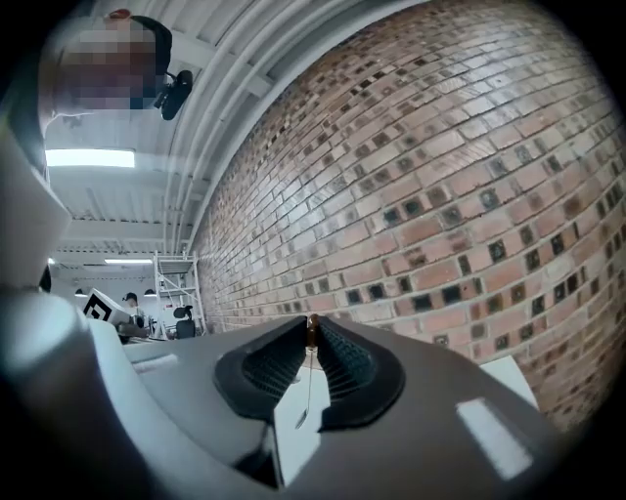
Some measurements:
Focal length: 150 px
How far is the spoon at pixel (x=311, y=332) from where the picture was taken?
A. 7.1 cm
B. 10.2 cm
C. 4.9 cm
D. 14.7 cm
B. 10.2 cm
From the camera, how far is point (x=317, y=367)?
A. 109.9 cm
B. 51.4 cm
B. 51.4 cm
Estimate how far from the lens point (x=247, y=152) is.
A. 94.4 cm
B. 203.5 cm
A. 94.4 cm
distance from camera to point (x=273, y=326)?
A. 14.9 cm
B. 8.9 cm
B. 8.9 cm
Distance to point (x=225, y=257) exceeds distance to point (x=287, y=272) by how much?
A. 22.1 cm
B. 47.2 cm
C. 4.8 cm
D. 10.3 cm
B. 47.2 cm
What's the distance from my viewpoint to point (x=406, y=193)?
A. 34.6 cm
B. 65.0 cm
C. 18.4 cm
A. 34.6 cm
